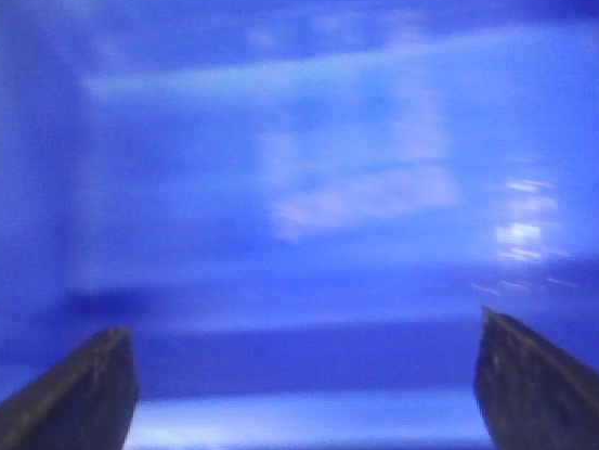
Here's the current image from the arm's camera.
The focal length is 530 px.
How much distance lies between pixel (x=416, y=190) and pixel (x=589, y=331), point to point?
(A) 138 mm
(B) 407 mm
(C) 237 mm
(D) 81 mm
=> A
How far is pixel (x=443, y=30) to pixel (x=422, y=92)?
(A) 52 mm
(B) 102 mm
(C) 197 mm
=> A
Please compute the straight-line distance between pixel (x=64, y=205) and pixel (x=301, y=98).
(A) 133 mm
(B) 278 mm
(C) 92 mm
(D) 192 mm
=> D
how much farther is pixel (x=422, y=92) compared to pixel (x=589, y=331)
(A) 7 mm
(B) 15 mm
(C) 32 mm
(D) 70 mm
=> D
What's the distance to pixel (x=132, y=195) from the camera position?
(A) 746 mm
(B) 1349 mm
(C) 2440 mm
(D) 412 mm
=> D
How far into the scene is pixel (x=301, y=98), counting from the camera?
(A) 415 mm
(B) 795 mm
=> A
